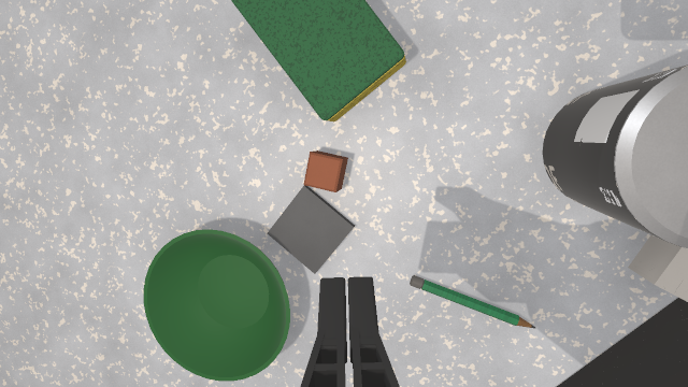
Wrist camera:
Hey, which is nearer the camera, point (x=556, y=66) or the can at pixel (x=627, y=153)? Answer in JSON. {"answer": "can at pixel (x=627, y=153)"}
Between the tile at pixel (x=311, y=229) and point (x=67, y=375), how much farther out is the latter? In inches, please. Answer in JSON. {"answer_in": 2.7}
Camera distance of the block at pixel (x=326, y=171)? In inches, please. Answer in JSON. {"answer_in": 10.6}
